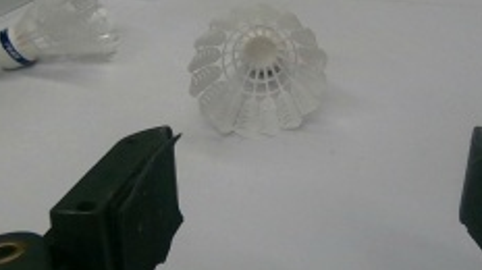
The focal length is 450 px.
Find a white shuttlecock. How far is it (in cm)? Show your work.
Location: (258, 84)
Endpoints: (192, 70), (323, 70)
Span in the image = 323 - 192 = 131 px
Actual span: about 6.1 cm
Distance from the camera = focal length * actual span / span in the image = 450 * 6.1 / 131 = 21.0 cm
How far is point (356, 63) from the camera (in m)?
0.267
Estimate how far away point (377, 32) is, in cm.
29.5
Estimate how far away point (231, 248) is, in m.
0.170
